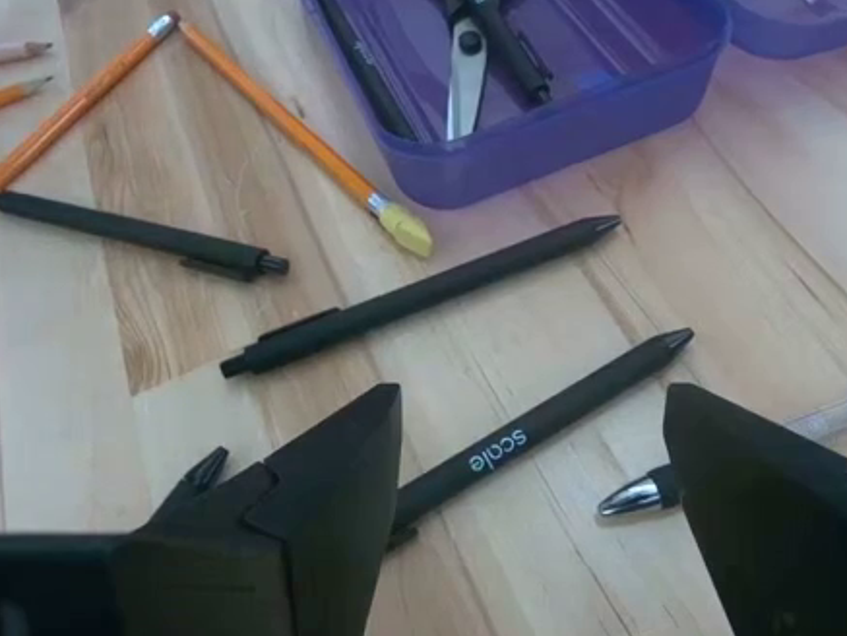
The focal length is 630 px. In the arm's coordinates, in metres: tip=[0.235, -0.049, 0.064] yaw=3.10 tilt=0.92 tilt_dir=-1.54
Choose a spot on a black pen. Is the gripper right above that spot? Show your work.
Black pen: pixel (520, 445)
Going straight down, the gripper lands at: (539, 518)
Offset right in the image ≈ -0.005 m
Offset up in the image ≈ 0.020 m
Image right, in the arm's axes = (cos(yaw), sin(yaw)) = (cos(3.10), sin(3.10)) = (-0.999, 0.042)
Image up, in the arm's axes = (-sin(yaw), cos(yaw)) = (-0.042, -0.999)
Move = offset right * image right + offset up * image up = -0.005 * (-0.999, 0.042) + 0.020 * (-0.042, -0.999) = (0.004, -0.020) m
Target = tip + move = (0.235, -0.049) + (0.004, -0.020) = (0.239, -0.069) m
Length of the move = sqrt(0.004^2 + (-0.020)^2) = 0.02040 m
Lined up (within 0.02 m)? 0.02040 >= 0.02, so no
